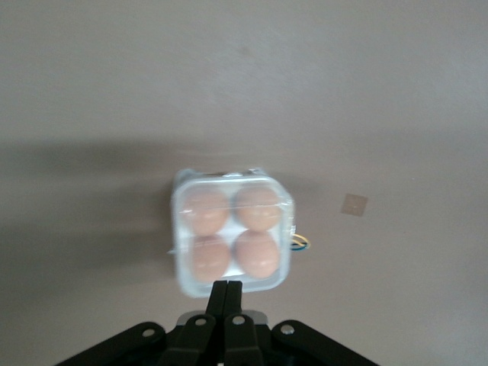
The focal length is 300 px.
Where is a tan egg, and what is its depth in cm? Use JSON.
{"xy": [258, 210], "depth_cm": 24.9}
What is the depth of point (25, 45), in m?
0.228
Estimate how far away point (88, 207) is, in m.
0.269
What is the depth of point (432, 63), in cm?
31.0
